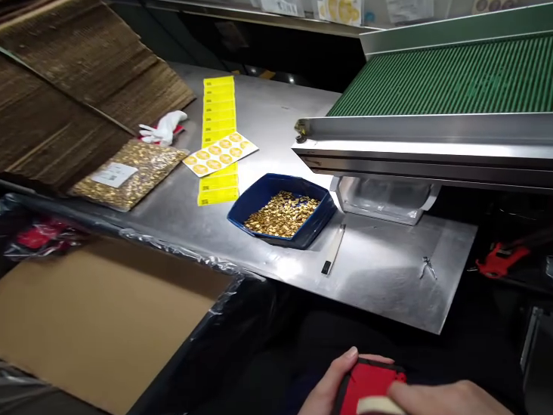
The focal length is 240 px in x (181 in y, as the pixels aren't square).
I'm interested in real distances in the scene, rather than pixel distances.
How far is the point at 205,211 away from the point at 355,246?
14.09 inches

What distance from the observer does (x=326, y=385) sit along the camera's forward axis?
0.245 meters

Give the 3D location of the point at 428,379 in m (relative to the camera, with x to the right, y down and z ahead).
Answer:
(0.230, 0.373, 0.303)

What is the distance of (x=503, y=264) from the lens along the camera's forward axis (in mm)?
379

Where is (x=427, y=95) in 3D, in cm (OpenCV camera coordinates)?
(22.3, -23.0, 33.3)

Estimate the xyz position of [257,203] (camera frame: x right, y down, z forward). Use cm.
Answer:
(-3.5, -0.9, 55.5)

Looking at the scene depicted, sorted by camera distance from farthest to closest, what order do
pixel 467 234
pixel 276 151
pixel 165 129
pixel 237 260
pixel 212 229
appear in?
pixel 165 129 → pixel 276 151 → pixel 212 229 → pixel 237 260 → pixel 467 234

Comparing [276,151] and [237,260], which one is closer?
[237,260]

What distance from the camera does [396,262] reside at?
0.412 metres

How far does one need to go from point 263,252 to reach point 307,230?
132mm

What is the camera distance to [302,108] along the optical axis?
0.750 meters

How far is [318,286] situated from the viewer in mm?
451

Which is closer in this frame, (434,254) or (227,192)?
(434,254)

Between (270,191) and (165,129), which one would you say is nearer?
(270,191)

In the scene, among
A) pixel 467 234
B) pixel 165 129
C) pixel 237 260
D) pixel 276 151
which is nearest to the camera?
pixel 467 234

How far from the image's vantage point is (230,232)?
58.3 cm

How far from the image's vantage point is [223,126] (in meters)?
0.784

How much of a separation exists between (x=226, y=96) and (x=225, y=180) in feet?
1.299

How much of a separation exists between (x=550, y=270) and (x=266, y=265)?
697mm

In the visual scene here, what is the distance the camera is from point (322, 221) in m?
0.487

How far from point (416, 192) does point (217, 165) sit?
0.495 metres

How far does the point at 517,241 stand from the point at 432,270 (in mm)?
248

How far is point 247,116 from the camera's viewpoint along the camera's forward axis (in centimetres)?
77.9
